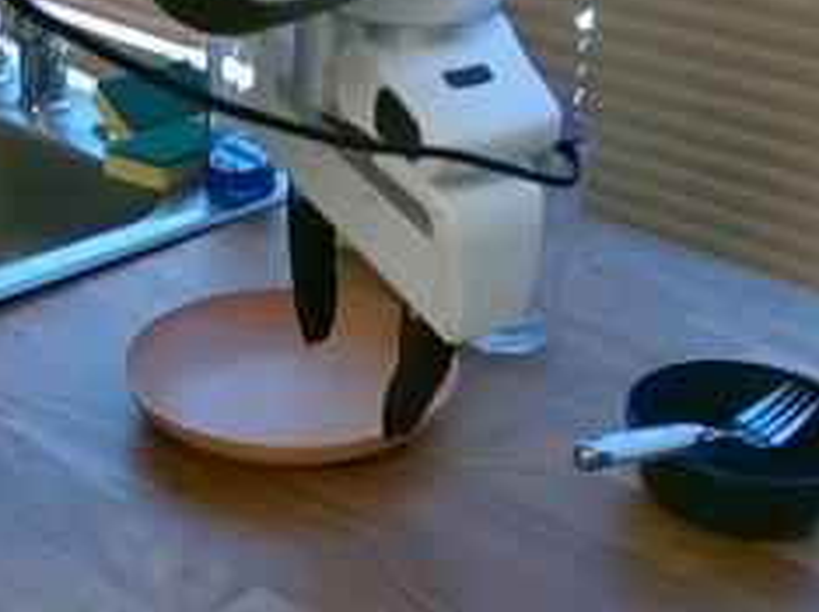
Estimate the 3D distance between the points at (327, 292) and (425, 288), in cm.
13.5
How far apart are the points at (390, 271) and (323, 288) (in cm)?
10.7
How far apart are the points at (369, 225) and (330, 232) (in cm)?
7.8
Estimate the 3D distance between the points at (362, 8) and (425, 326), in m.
0.144
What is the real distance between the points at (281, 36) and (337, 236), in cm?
10.4
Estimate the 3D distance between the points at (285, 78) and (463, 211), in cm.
15.9
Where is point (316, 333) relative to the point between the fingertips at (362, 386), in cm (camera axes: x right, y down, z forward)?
-2.3, -2.9, 2.0
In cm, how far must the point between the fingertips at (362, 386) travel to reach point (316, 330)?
4.2
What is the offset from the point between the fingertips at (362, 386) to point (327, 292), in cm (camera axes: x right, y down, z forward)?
-1.8, -4.9, 0.5
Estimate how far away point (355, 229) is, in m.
0.629
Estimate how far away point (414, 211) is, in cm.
58.2
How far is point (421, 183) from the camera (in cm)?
54.8
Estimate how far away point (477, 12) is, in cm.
54.8
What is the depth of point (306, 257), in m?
0.701
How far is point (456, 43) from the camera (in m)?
0.546
